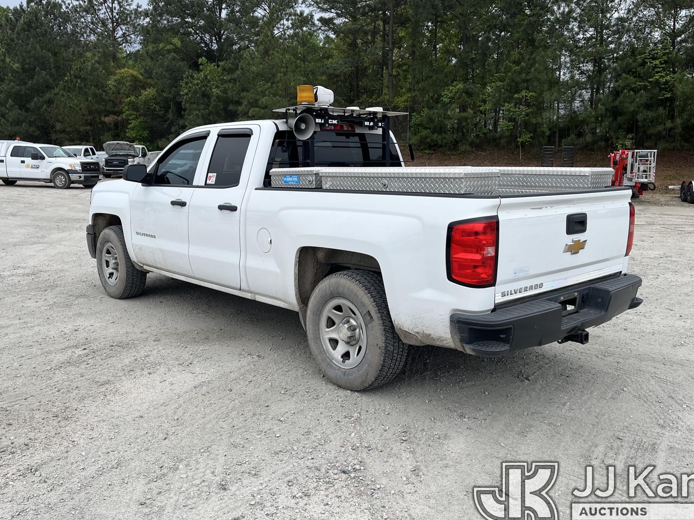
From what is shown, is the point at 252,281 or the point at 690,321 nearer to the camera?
the point at 252,281

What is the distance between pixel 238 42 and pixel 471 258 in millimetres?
44429

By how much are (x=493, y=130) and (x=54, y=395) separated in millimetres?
32019

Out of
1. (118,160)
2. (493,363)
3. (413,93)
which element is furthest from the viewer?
(413,93)

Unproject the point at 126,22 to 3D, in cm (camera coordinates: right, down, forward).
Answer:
(-2048, -2215, 5345)

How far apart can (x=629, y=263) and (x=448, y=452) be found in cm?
696

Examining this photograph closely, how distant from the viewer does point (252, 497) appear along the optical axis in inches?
115

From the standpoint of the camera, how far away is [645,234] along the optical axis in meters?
12.1

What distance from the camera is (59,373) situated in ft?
14.8

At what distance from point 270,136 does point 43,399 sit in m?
2.63

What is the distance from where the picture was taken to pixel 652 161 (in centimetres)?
2061

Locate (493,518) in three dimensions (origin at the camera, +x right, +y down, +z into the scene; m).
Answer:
(0.70, 1.23, 2.75)

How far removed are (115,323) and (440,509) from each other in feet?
13.5

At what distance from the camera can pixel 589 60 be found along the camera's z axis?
92.6 feet

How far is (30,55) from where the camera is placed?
40597 mm

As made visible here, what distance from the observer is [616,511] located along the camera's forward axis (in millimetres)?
2796

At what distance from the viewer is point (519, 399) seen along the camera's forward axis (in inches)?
156

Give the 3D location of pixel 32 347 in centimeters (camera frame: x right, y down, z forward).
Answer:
(-274, 76, 513)

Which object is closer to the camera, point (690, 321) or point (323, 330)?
point (323, 330)

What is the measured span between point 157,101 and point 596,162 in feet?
104

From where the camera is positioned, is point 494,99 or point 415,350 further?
point 494,99

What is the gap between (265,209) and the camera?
452 centimetres

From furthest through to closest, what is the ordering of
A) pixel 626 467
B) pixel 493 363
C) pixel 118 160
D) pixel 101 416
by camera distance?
pixel 118 160
pixel 493 363
pixel 101 416
pixel 626 467
